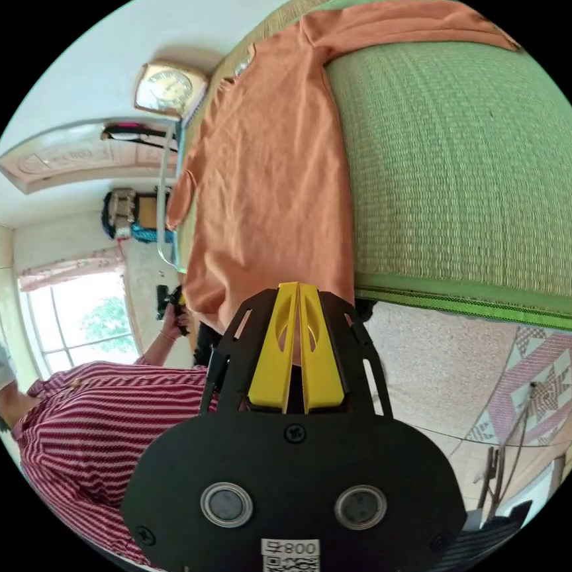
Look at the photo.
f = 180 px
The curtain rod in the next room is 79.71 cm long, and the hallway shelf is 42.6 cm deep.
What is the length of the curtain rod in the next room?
The curtain rod in the next room is 79.71 cm long.
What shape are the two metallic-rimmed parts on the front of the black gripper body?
They are round.
Next, the distance between the brown long sleeve shirt at pixel (274, 166) and the spot at pixel (370, 171). Tell me briefly.
~15.8 centimeters
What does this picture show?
A fisheye view from behind a black gripper with yellow fingers shows an orange-brown long-sleeved top laid on a green woven mat, with a person in a striped shirt to the left and a bright window behind them.
Which of the brown long sleeve shirt at pixel (274, 166) and the spot at pixel (222, 142) is at the front, depth-wise? Tell me briefly.
The brown long sleeve shirt at pixel (274, 166).
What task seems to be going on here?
Someone seems to be handling or folding a garment laid out on a mat, using a gripper.
Checking: how far is the spot at pixel (446, 347) from my camera right now? Tell me briefly.
I'd estimate 42.3 centimeters.
